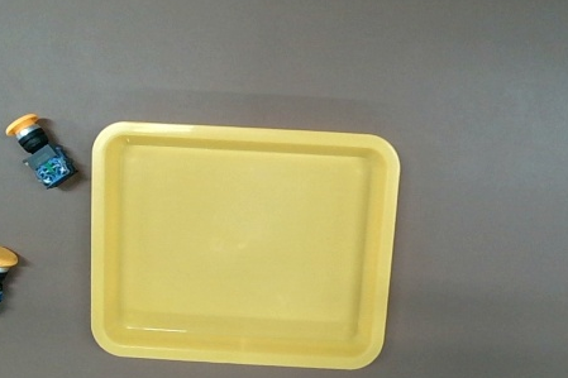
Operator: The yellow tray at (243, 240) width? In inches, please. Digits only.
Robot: 13.1
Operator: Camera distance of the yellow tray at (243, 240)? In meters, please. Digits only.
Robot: 0.567
